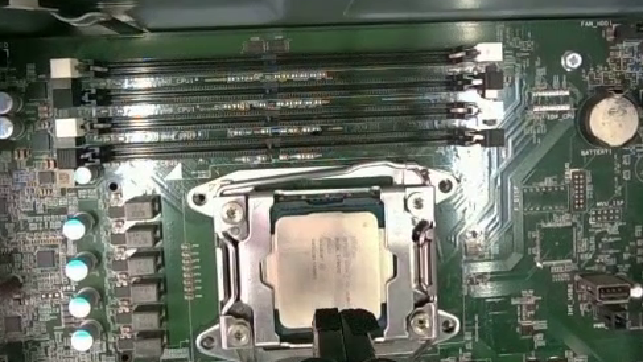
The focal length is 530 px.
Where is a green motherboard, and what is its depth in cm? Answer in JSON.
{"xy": [549, 219], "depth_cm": 20.7}
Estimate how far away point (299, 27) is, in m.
0.19
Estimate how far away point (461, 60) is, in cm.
19.4
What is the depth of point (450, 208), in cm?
20.4
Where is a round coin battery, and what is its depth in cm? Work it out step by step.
Position in the image: (611, 122)
Edges: (577, 112), (639, 124)
Span in the image = sqrt((639 - 577)**2 + (124 - 112)**2) = 63 px
Physical span ~ 2.4 cm
Depth = focal length * physical span / span in the image = 530 * 2.4 / 63 = 20.2 cm
